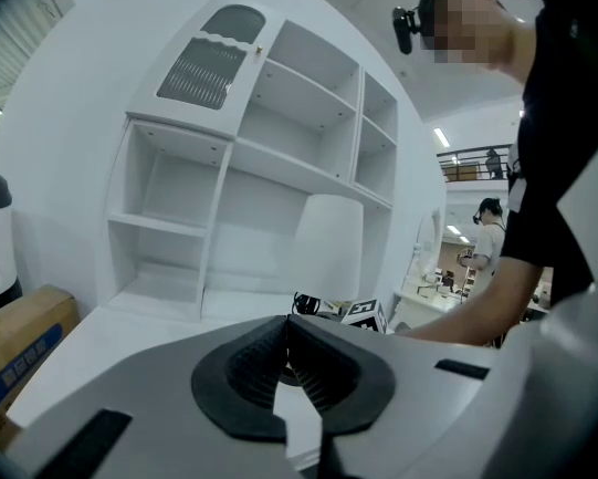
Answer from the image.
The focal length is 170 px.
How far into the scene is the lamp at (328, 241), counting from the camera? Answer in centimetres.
27.8 centimeters
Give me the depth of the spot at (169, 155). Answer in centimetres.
46.4 centimeters
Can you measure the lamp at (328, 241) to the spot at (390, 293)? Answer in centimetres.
129.0 centimeters
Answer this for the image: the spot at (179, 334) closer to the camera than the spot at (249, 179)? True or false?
True
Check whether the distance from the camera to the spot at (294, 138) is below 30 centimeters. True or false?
False
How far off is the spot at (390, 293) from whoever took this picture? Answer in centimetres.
126.0 centimeters
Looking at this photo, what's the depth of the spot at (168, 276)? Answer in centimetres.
51.9 centimeters
